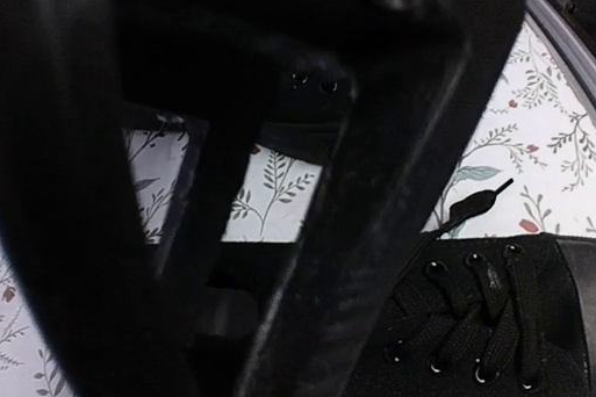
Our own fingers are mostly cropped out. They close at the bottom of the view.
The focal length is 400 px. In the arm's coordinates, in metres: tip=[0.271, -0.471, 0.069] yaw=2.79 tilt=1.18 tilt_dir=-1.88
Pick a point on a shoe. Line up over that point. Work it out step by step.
Shoe: pixel (509, 340)
Spot straight below the gripper: (307, 378)
Error right in the picture ≈ 0.064 m
Error up in the picture ≈ 0.011 m
Picture right, in the arm's axes = (cos(yaw), sin(yaw)) = (cos(2.79), sin(2.79)) = (-0.939, 0.344)
Picture up, in the arm's axes = (-sin(yaw), cos(yaw)) = (-0.344, -0.939)
Move = error right × picture right + error up × picture up = 0.064 × (-0.939, 0.344) + 0.011 × (-0.344, -0.939) = (-0.064, 0.012) m
Target = tip + move = (0.271, -0.471) + (-0.064, 0.012) = (0.207, -0.459) m
Distance to move = √((-0.064)² + 0.012²) = 0.065 m
Lined up to begin with (within 0.02 m)? 0.065 ≥ 0.02, so no
